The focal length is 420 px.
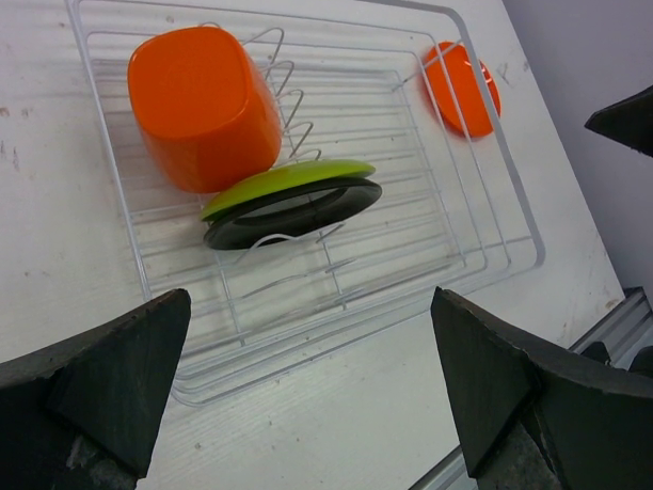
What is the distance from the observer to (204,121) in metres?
0.292

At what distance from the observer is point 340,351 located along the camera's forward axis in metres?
0.436

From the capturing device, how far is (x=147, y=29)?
1.368 ft

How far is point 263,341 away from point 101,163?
21.5cm

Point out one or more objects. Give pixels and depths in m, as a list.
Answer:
- lime-green round plate (290, 184): 0.302 m
- black round plate (301, 215): 0.333 m

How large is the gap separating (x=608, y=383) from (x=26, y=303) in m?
0.372

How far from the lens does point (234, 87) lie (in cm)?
29.6

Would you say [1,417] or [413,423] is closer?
[1,417]

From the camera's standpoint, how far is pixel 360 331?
17.81 inches

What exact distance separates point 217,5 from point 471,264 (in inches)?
17.53

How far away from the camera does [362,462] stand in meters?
0.418

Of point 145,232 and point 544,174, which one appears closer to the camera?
point 145,232

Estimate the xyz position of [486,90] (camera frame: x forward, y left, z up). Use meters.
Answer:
(0.620, -0.240, 0.232)

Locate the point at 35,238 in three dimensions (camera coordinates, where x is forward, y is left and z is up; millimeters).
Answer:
(327, 230, 5)

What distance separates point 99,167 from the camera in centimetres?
36.2

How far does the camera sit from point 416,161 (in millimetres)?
559

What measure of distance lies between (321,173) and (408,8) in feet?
1.530
